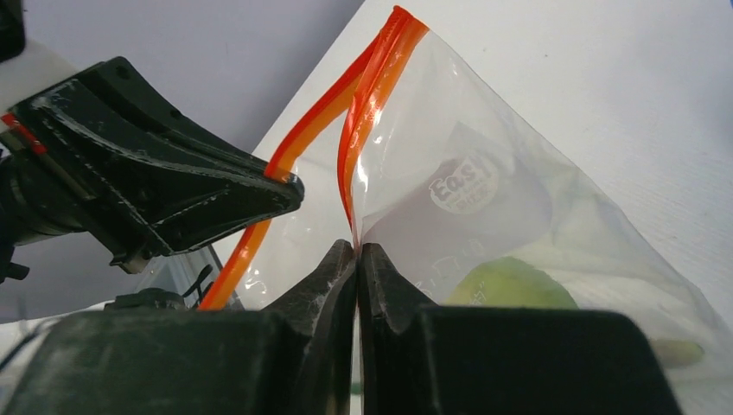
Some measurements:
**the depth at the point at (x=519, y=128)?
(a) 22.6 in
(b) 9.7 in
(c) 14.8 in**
(c)

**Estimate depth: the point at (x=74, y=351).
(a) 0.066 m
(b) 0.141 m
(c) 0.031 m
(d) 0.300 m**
(c)

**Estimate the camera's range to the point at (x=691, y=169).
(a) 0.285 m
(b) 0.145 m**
(a)

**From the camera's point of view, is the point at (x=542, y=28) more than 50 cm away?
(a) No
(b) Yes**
(a)

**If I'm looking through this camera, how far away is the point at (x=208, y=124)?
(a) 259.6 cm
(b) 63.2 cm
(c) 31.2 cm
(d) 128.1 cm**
(b)

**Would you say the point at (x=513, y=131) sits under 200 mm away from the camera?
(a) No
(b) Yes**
(a)

